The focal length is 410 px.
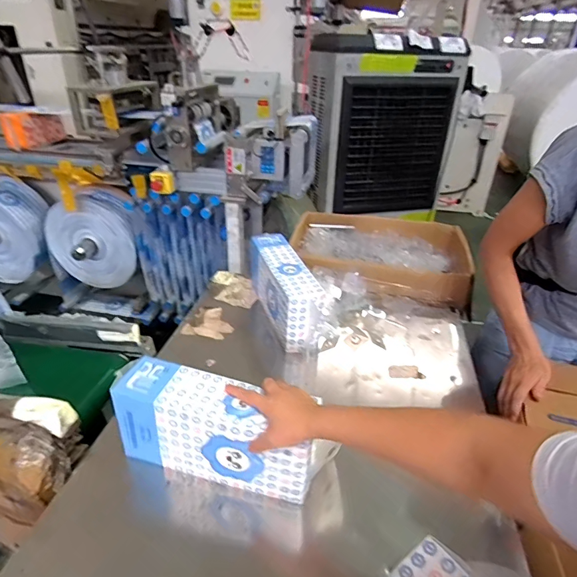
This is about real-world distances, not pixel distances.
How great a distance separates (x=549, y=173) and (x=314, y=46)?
154.7cm

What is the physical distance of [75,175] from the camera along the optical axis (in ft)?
5.117

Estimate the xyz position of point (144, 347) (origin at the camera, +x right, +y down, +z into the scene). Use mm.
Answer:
(-315, 129, 890)

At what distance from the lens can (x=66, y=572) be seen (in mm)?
537

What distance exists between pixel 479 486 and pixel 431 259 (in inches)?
41.09

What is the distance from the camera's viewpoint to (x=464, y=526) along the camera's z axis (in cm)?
62.9

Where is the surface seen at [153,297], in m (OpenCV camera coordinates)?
(-0.623, 0.042, 1.882)

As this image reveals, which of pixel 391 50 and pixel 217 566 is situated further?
pixel 391 50

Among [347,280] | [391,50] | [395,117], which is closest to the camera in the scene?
[347,280]

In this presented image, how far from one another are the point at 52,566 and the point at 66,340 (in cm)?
49.1

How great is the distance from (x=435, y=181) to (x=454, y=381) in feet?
5.212

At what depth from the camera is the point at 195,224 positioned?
5.510 ft

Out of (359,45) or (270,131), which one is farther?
(359,45)

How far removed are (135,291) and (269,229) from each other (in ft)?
2.584

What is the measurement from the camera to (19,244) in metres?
1.874

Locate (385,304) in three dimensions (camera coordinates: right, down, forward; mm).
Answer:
(270, 43, 1128)

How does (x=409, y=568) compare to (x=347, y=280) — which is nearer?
(x=409, y=568)

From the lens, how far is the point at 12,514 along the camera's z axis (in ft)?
2.486

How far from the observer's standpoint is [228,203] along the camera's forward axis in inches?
58.43

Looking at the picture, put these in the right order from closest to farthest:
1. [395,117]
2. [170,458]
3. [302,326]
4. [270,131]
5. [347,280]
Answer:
[170,458], [302,326], [347,280], [270,131], [395,117]

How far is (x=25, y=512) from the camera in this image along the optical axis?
74.5cm

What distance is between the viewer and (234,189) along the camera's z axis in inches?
58.93

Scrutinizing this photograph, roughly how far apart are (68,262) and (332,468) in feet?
5.477
